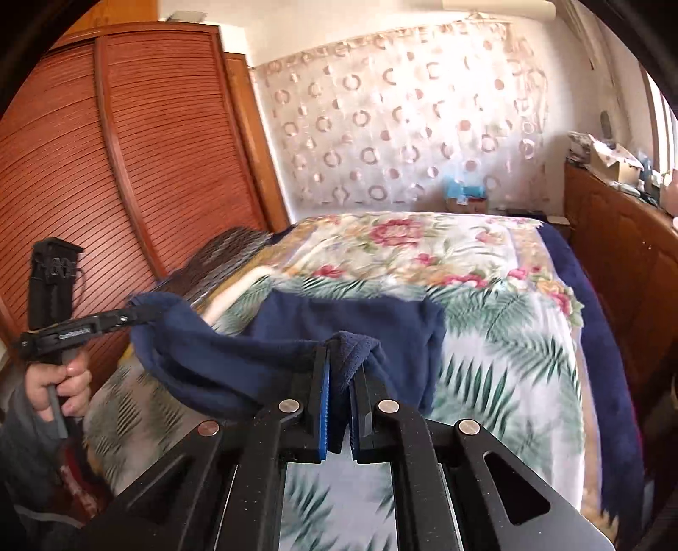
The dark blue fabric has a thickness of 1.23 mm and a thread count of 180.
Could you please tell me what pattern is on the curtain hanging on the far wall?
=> The curtain has a pattern of rings and dots.
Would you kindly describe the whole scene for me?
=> This is a bedroom with a bed in the middle, seen from behind a black two-fingered gripper. A hand on the left holds another black gripping device, and dark blue fabric is stretched between the grippers over the bed. There are wooden furnishings on both sides and a curtain at the back.
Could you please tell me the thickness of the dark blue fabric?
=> The dark blue fabric has a thickness of 1.23 mm.
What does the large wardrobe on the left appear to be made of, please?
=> The wardrobe appears to be made of reddish-brown wood.
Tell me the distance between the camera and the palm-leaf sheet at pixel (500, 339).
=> about 24.8 cm
